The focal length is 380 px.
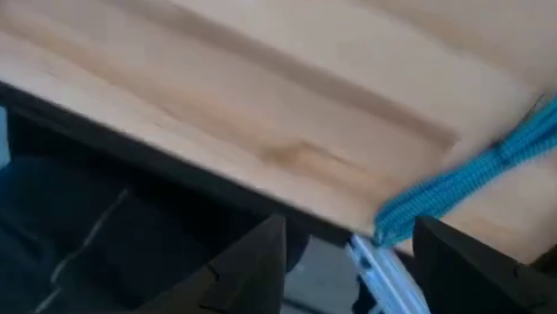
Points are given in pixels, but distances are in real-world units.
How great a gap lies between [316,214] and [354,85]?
0.10 meters

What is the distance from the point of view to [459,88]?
177 mm

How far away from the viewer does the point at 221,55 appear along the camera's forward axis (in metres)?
0.21

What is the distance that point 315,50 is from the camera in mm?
190

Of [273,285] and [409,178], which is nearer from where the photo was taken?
[273,285]

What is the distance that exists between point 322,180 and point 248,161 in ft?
0.16

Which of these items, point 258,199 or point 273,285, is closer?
point 273,285

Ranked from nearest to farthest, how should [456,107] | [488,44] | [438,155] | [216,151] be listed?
[488,44], [456,107], [438,155], [216,151]

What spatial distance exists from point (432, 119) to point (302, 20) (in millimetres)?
83

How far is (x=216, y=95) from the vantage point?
0.23 metres

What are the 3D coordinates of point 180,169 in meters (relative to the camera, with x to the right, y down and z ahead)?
(-0.068, 0.009, 0.273)

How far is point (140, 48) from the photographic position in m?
0.22

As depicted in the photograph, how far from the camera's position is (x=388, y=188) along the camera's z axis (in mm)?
230

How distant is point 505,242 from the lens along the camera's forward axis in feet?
0.74

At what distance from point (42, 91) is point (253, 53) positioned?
0.16 m

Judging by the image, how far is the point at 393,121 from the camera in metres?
0.20

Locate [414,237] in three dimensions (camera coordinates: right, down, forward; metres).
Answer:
(0.037, 0.022, 0.100)

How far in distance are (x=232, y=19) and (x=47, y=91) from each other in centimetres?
15.1

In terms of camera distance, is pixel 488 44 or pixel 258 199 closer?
pixel 488 44

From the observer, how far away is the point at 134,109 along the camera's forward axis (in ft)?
0.84

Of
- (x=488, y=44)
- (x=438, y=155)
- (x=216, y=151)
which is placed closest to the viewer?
(x=488, y=44)

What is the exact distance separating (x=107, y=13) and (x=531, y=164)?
0.793ft

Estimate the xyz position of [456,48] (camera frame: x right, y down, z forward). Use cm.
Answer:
(8.1, -5.0, 16.6)
